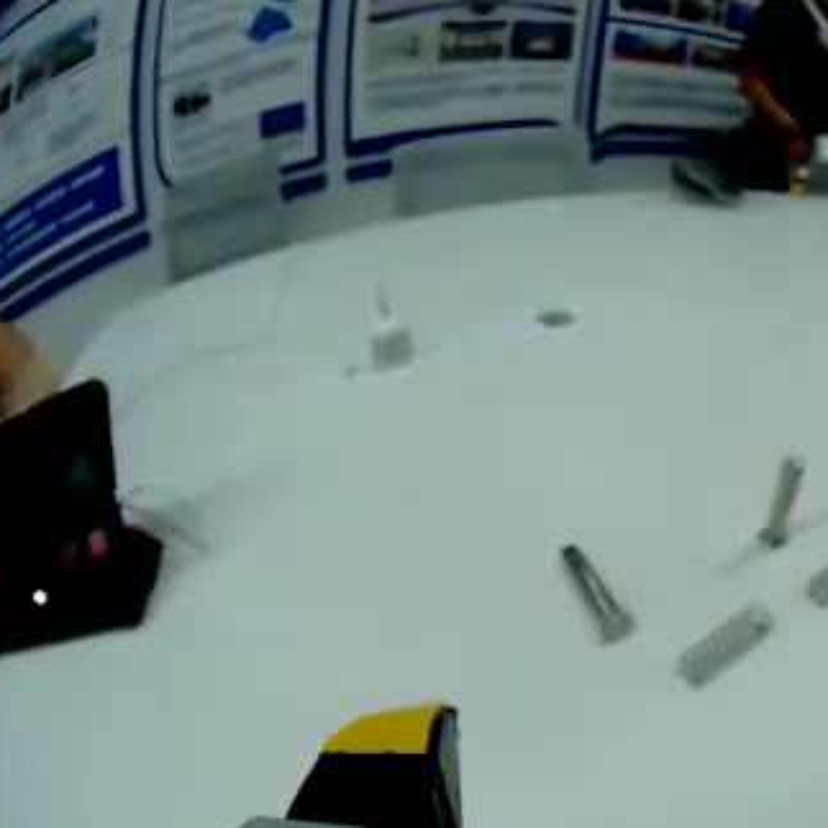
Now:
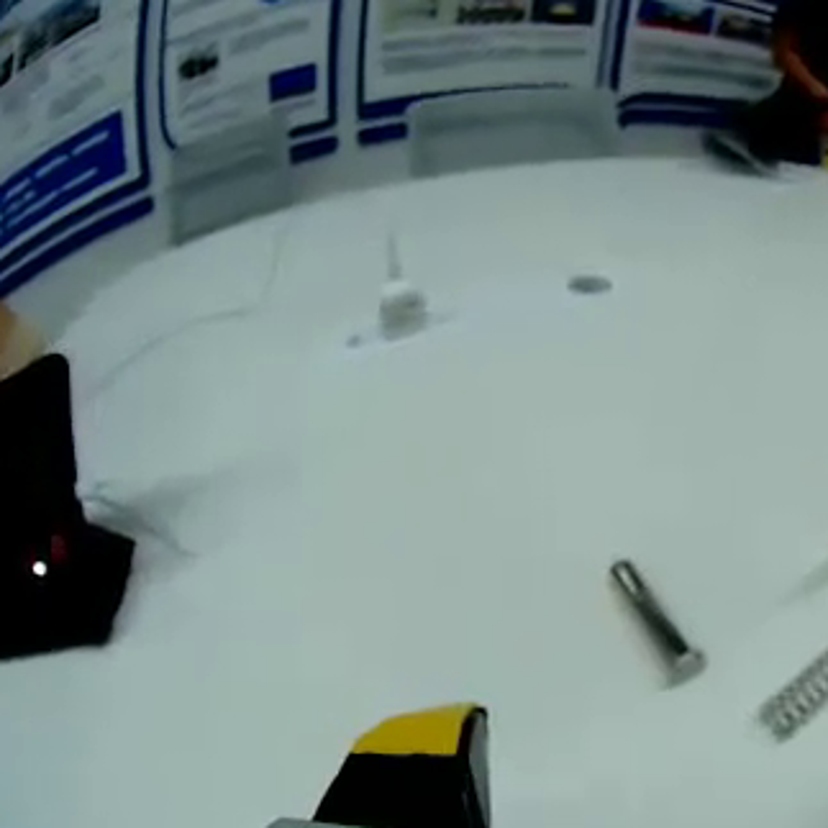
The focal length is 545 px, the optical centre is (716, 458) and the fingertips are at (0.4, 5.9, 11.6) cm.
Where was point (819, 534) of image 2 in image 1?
[744, 521]
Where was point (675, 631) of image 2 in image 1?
[612, 601]
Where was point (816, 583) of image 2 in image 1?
[738, 562]
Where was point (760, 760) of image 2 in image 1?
[675, 703]
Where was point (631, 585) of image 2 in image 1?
[578, 565]
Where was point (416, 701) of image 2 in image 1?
[389, 695]
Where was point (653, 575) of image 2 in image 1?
[595, 556]
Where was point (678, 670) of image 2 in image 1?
[611, 632]
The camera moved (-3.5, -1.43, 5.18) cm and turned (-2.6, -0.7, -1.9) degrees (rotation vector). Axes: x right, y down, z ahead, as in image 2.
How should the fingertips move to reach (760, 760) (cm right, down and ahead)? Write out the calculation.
Same point in image 1: (675, 703)
Lens distortion: too large to triangulate
Depth by eye ~ 18.1 cm
Right of the camera ~ 1.6 cm
Down from the camera ~ 11.3 cm
From the fingertips = (right, down, depth) - fingertips = (1.6, 11.3, 18.1) - (0.4, 5.9, 11.6) = (1.2, 5.4, 6.5) cm
Is that point where the fingertips would close? no
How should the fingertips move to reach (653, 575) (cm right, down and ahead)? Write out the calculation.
Same point in image 1: (595, 556)
Lens distortion: small
Without the rotation = (595, 556) rotated by (2.6, 0.7, 1.9) degrees = (600, 527)
Parallax in x = 600 - 653 = -53 px
Pixels from centre = 600 - 716 = -116 px
Depth = (focal length * move right - pixels from centre * move ahead) / parallax = (545 * (-3.5) - (-116) * 5.18) / (-53) = (-1907.5 - (-600.88)) / (-53) = -1306.62 / (-53) = 24.7 cm
Right of the camera = (x - centre x) * depth / focal length = (653 - 716) * 24.7 / 545 = -2.9 cm
Down from the camera = (y - centre y) * depth / focal length = (575 - 458) * 24.7 / 545 = 5.3 cm
From the fingertips = (right, down, depth) - fingertips = (-2.9, 5.3, 24.7) - (0.4, 5.9, 11.6) = (-3.3, -0.6, 13.1) cm
Is that point where the fingertips would close? no
